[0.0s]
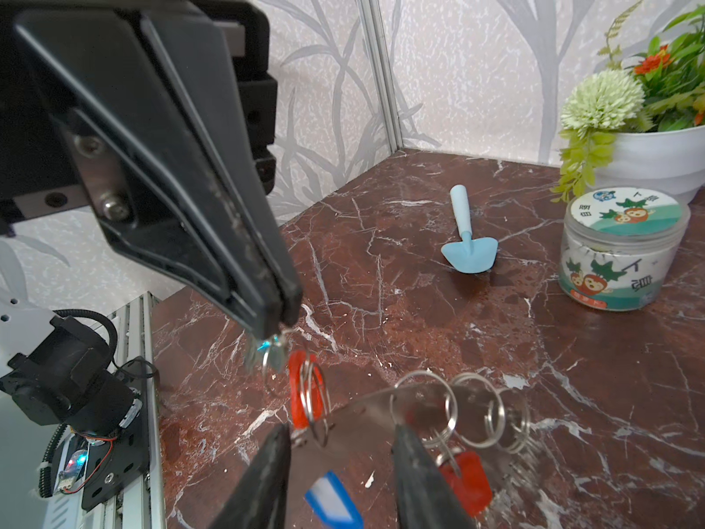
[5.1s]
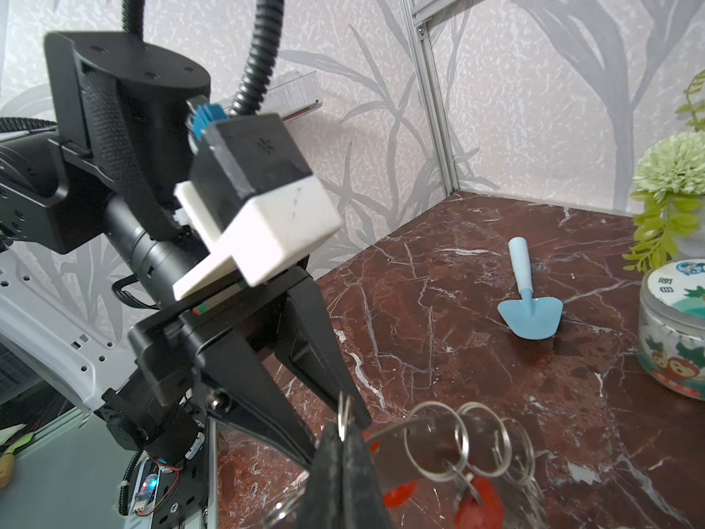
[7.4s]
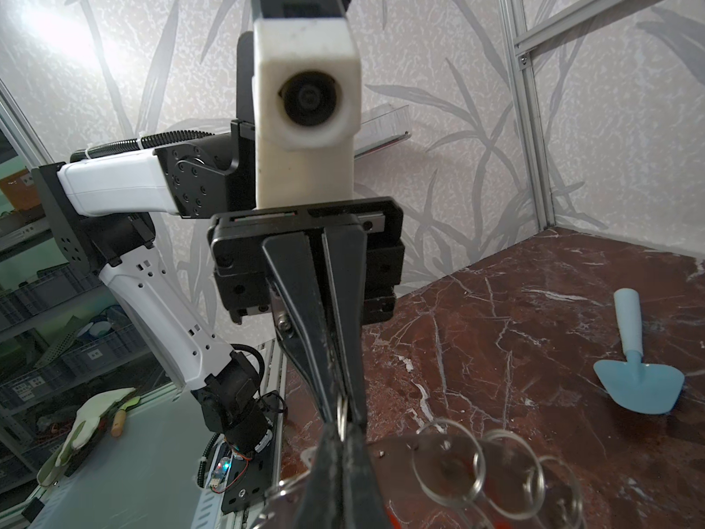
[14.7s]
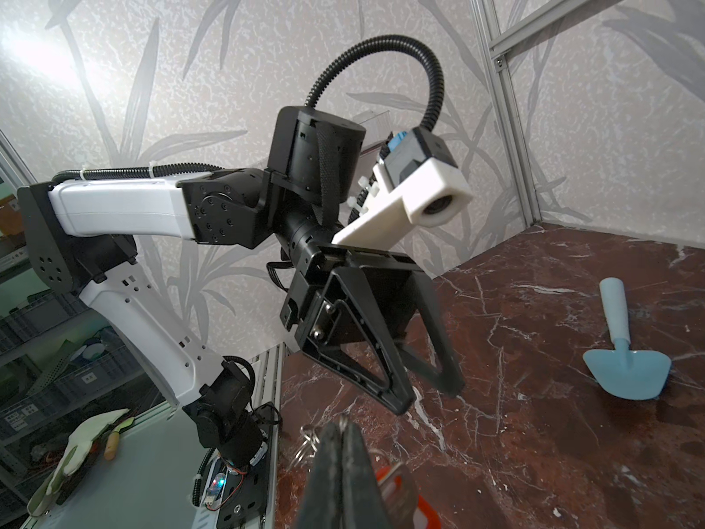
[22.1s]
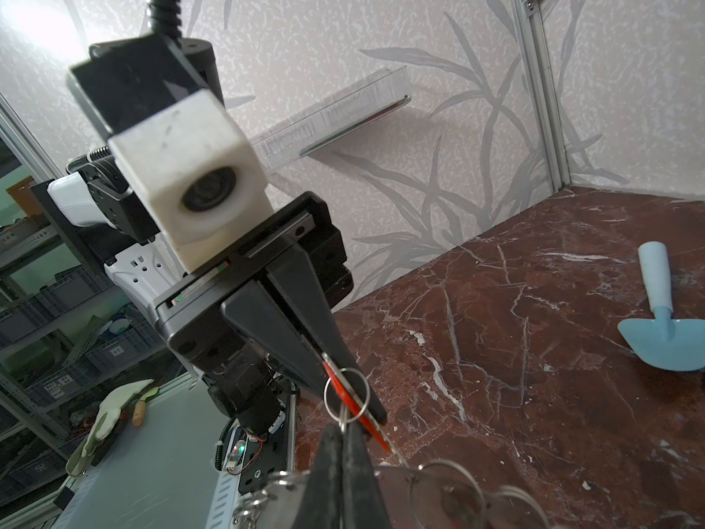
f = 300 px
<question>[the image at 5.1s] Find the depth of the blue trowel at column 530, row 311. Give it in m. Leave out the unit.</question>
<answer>0.41</answer>
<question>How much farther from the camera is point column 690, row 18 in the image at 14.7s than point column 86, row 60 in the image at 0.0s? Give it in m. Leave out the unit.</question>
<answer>0.35</answer>
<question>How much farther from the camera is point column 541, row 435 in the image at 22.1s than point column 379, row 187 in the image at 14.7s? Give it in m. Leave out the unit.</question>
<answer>0.12</answer>
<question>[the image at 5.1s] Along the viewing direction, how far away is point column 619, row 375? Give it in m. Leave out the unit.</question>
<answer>0.32</answer>
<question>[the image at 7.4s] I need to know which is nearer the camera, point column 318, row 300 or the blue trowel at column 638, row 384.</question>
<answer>point column 318, row 300</answer>
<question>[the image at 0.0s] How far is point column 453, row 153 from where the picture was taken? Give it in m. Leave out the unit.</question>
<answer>0.73</answer>
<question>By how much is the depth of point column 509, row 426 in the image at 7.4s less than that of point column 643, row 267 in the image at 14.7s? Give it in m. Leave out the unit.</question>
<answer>0.12</answer>
